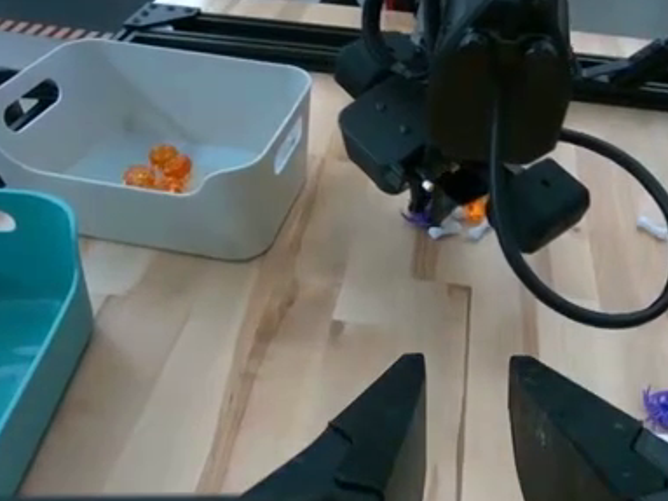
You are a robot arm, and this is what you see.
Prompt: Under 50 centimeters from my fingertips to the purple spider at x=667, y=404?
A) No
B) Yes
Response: B

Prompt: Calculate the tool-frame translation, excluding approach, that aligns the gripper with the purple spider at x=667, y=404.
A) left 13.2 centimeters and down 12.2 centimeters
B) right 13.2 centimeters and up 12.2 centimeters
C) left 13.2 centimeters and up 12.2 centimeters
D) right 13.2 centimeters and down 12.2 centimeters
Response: D

